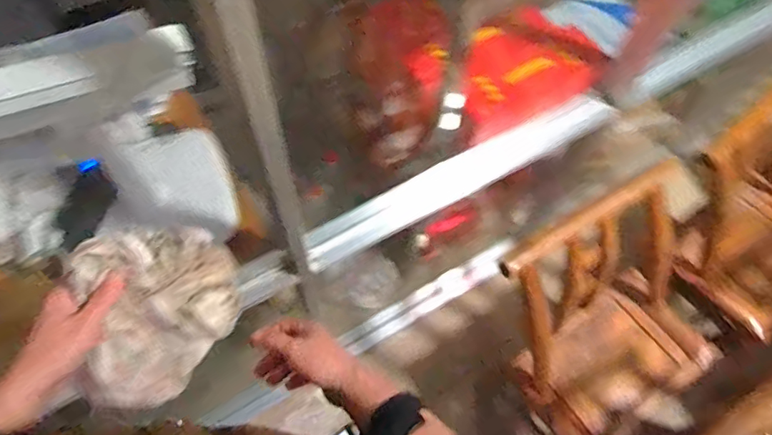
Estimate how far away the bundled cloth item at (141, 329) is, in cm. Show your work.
Endpoints: (149, 227), (149, 409)
Real size ~ 17.1 cm
Apparent size = 409 - 227 = 182 px
Focal length ~ 520 px
Distance = focal length * real size / apparent size = 520 * 17.1 / 182 = 48.9 cm
